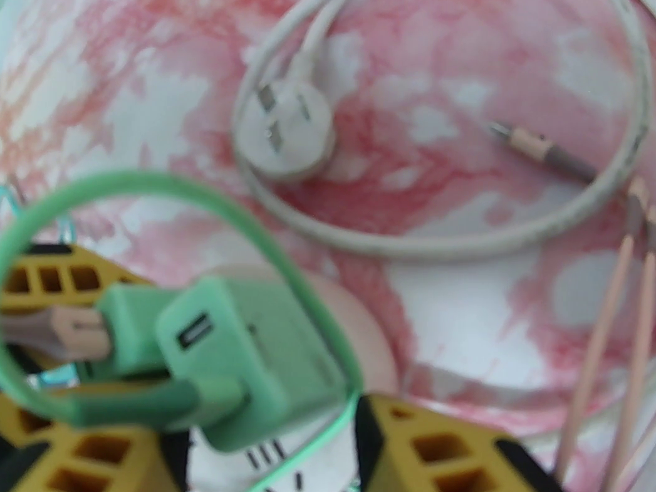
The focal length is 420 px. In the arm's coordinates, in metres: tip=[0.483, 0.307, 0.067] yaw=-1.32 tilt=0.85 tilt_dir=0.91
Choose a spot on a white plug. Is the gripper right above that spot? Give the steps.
White plug: pixel (285, 134)
Where the gripper would land: (281, 422)
Offset right in the picture ≈ -0.023 m
Offset up in the picture ≈ 0.085 m
Picture right, in the arm's axes = (cos(yaw), sin(yaw)) = (cos(-1.32), sin(-1.32)) = (0.248, -0.969)
Picture up, in the arm's axes = (-sin(yaw), cos(yaw)) = (0.969, 0.248)
Move = offset right · picture right + offset up · picture up = -0.023 · (0.248, -0.969) + 0.085 · (0.969, 0.248) = (0.077, 0.043) m
New position = tip + move = (0.483, 0.307) + (0.077, 0.043) = (0.560, 0.350) m
Distance to move = √(0.077² + 0.043²) = 0.088 m
Lined up (within 0.02 m)? 0.088 ≥ 0.02, so no
